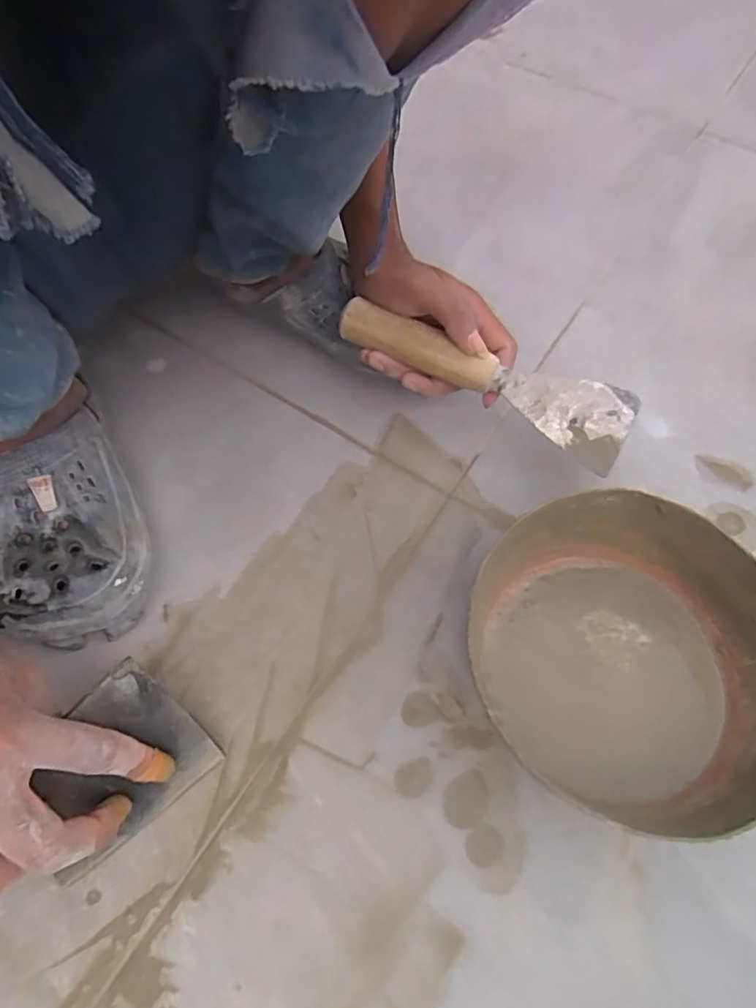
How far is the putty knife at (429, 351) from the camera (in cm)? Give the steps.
Opposite edges: (354, 297), (625, 441)
Actual size parallel to the image plane ≈ 22.1 cm
Size in pixels = sqrt((625 - 354)^2 + (441 - 297)^2) = 307 px
Focal length ≈ 570 px
Distance = focal length * actual size / size in pixels = 570 * 22.1 / 307 = 41.0 cm
